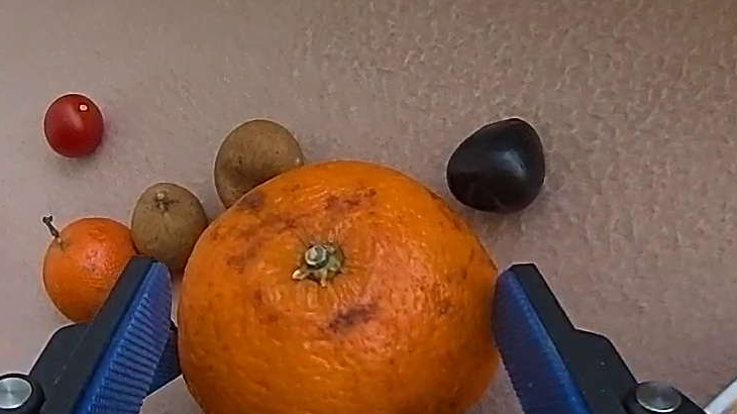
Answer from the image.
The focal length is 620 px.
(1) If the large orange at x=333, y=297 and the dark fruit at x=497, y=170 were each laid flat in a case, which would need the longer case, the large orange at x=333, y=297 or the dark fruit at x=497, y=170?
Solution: the large orange
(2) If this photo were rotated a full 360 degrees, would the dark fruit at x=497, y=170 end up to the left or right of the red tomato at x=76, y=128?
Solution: right
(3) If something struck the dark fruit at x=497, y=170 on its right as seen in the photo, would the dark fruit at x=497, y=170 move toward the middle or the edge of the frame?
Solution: the middle
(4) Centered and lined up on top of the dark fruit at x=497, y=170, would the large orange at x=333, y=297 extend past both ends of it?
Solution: yes
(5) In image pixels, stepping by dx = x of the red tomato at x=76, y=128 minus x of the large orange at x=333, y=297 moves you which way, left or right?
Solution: left
